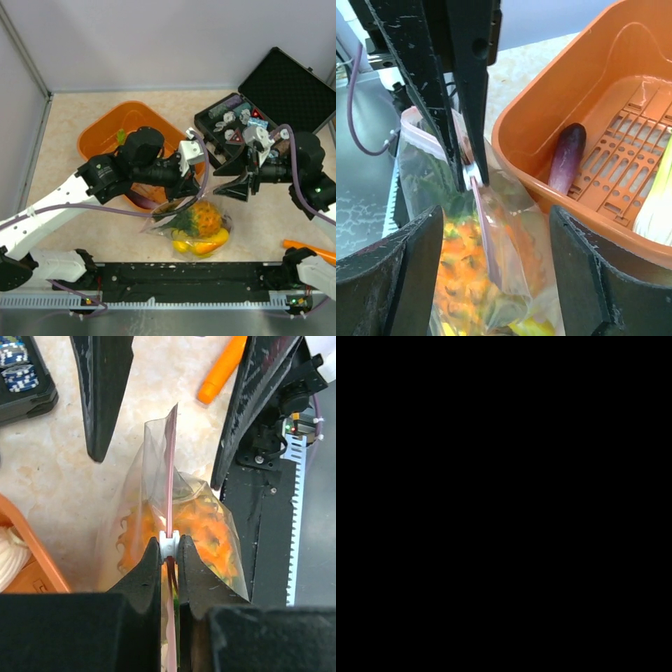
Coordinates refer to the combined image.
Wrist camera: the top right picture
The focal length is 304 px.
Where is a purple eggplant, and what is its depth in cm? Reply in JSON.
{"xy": [567, 158], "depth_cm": 44.6}
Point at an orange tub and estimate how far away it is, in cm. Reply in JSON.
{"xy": [627, 41], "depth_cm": 50.4}
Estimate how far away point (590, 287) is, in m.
0.08
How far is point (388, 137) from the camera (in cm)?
64.2
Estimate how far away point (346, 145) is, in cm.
65.1
